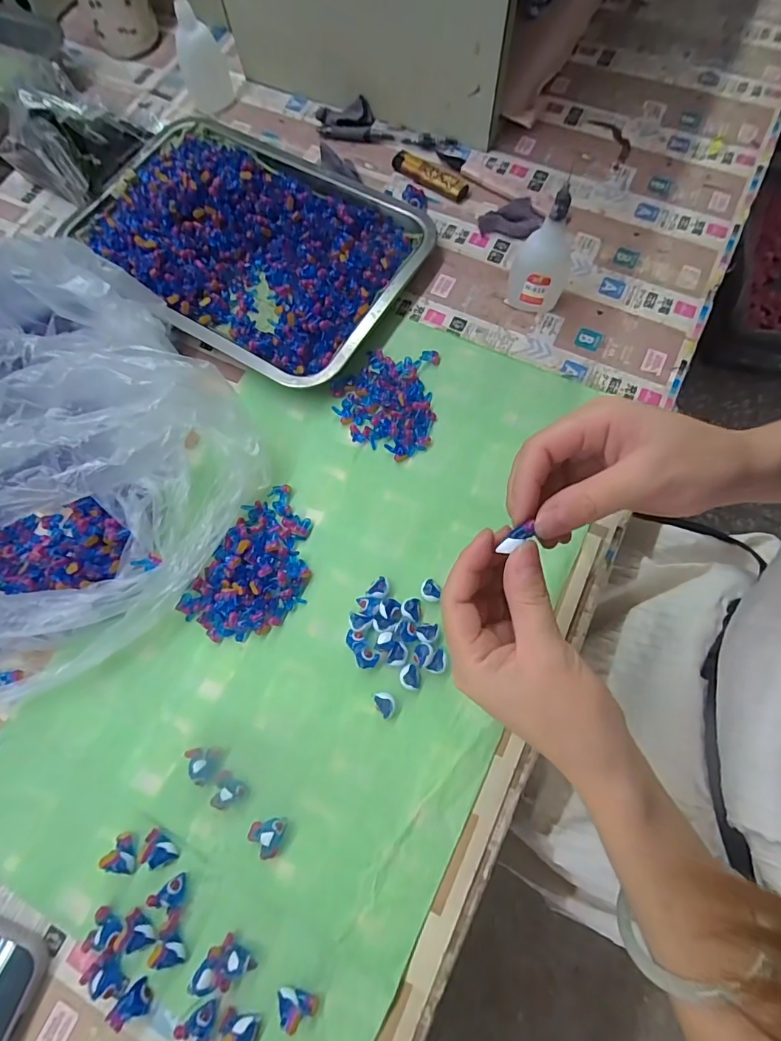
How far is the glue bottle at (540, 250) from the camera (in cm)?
36.2
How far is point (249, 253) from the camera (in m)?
0.402
